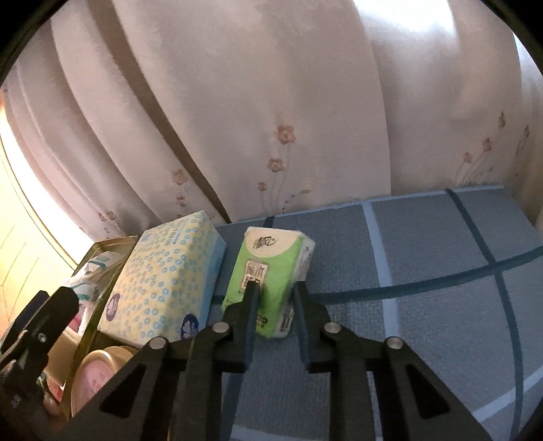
For this image, determine the depth of the green tissue pack at (272, 275). Use inches. Answer: Roughly 4.9 inches.
Please tell me the depth of the blue checked cloth at (424, 258) as seen from the camera. Use inches. Answer: Approximately 5.2 inches.
Depth estimate for the point at (341, 353), please. Use inches. Answer: It's roughly 2.4 inches from the lens.
Please report the distance between the lens and the point at (183, 364). Use inches. Answer: The point at (183, 364) sits about 2.5 inches away.
Judging by depth only, is the point at (264, 273) nearer to the viewer than the point at (309, 336)? Answer yes or no. Answer: No.
The point at (184, 193) farther than the point at (156, 263) by (inches)? Answer: The point at (184, 193) is 3.1 inches farther back.
Measure the blue checked cloth at (424, 258) to the green tissue pack at (272, 275), straight line. Use inches. Answer: Approximately 4.8 inches.
